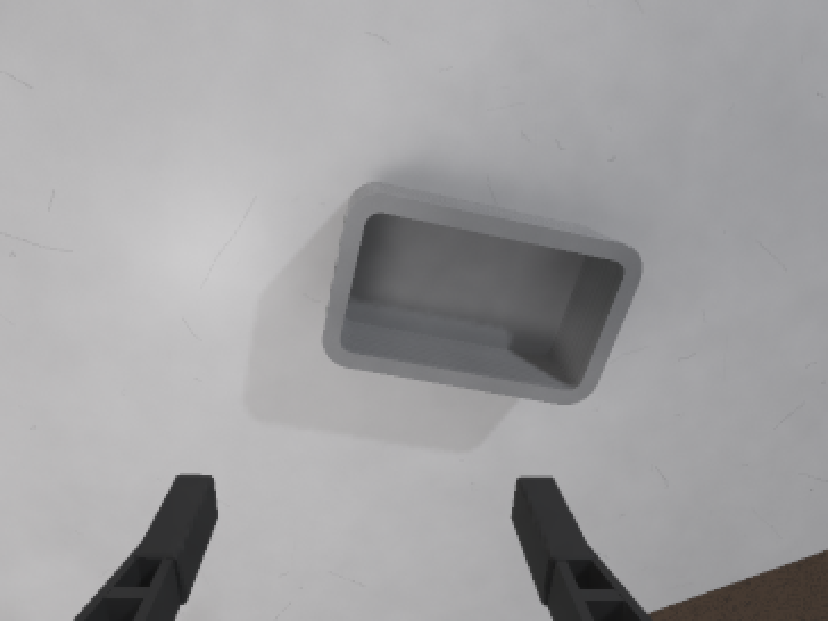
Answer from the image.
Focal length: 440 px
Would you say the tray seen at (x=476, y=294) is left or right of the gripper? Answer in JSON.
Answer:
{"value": "right"}
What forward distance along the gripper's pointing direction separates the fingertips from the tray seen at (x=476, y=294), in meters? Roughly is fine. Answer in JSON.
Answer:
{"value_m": 0.10}
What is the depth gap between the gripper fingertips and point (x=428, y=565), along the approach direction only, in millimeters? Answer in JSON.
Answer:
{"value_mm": 95}
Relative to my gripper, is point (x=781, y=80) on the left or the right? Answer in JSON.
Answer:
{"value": "right"}
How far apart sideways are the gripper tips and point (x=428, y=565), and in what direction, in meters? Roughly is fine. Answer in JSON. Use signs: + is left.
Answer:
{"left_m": -0.04}
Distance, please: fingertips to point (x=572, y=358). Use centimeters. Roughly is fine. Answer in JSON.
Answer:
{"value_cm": 12}
